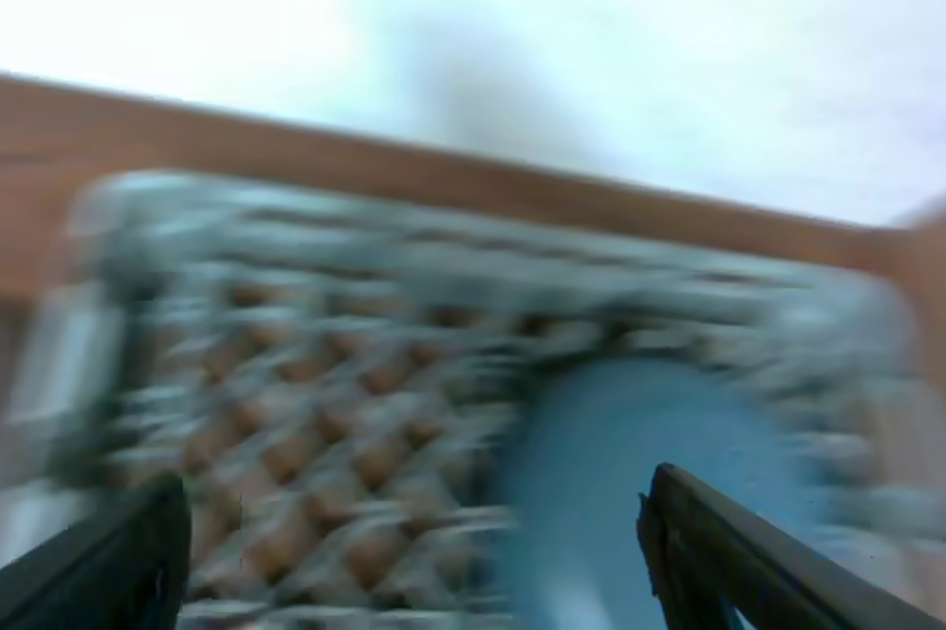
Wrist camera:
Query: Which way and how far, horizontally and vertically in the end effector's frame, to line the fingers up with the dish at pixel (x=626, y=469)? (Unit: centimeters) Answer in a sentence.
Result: Move the gripper 11.3 centimetres to the right and 13.2 centimetres down.
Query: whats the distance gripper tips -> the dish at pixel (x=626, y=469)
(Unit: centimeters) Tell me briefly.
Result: Around 24.1 centimetres, I'd say.
